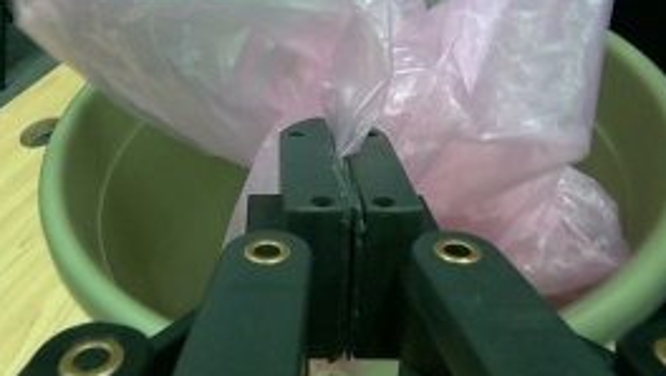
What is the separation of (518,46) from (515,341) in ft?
0.354

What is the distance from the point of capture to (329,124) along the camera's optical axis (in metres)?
0.124

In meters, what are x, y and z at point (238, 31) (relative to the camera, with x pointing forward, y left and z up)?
(0.137, 0.024, 0.040)

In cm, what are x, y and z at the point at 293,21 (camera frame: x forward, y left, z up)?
(13.6, 1.0, 4.2)

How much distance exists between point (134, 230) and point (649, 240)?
0.174 metres

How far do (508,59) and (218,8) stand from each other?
77 mm

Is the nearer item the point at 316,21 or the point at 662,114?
the point at 316,21

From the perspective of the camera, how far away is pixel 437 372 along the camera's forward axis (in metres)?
0.076

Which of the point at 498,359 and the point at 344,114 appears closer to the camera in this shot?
the point at 498,359

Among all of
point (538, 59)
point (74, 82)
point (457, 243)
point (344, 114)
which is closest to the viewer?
point (457, 243)

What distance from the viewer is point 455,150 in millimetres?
144

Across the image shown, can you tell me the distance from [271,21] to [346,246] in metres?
0.073

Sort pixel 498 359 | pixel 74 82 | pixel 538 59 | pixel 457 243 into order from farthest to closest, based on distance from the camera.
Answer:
1. pixel 74 82
2. pixel 538 59
3. pixel 457 243
4. pixel 498 359

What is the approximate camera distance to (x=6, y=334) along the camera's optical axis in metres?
0.357

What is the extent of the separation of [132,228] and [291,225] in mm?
149

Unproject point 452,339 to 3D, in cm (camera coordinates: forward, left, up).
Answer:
(6.5, -1.3, -1.7)

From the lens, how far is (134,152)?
0.738 ft

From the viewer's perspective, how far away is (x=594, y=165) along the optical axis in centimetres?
21.9

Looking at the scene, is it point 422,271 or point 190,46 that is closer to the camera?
point 422,271

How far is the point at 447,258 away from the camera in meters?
0.076

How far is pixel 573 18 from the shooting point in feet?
0.499

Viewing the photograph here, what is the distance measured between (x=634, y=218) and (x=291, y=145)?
0.432 ft

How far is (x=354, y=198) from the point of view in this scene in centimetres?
9.2
